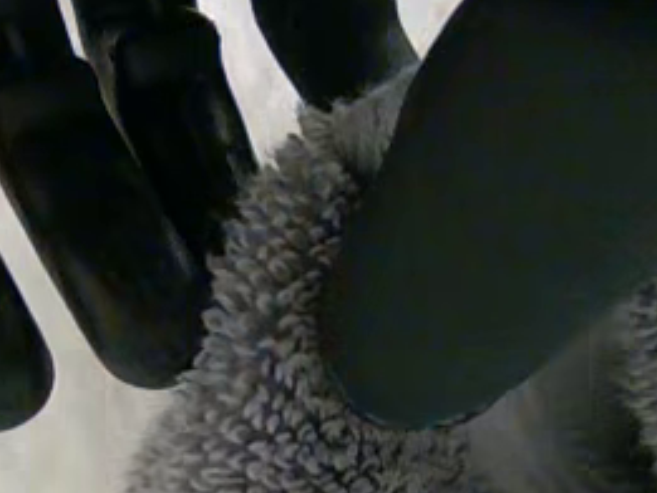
[request] Is the gap between the camera and the spot at (152, 64) smaller than 7 centimetres? Write 1 for yes and 0 for no.
[reply] 0
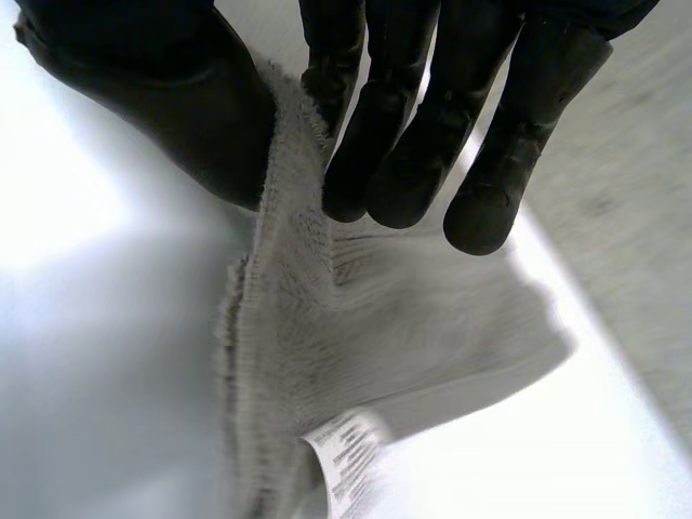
[request] Is the gap between the camera and the spot at (542, 165) smaller than 110 centimetres? Write 1 for yes and 0 for no.
[reply] 1
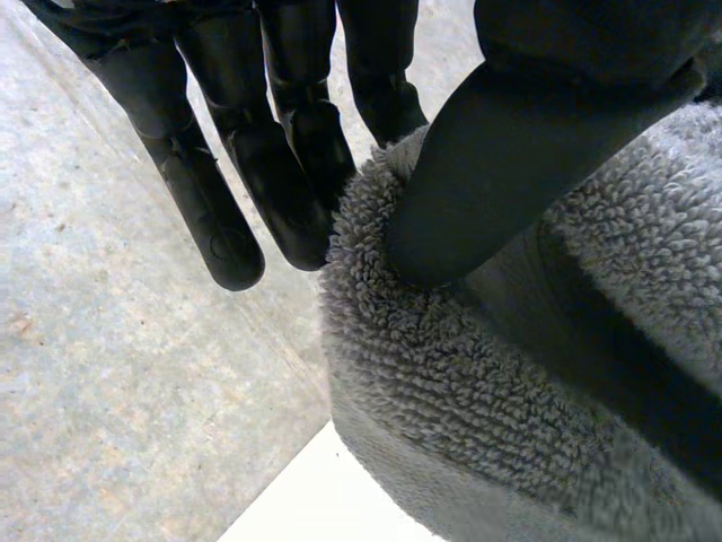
[request] Is the gap between the camera and the spot at (1, 116) smaller than 100 centimetres? Write 1 for yes and 0 for no.
[reply] 1
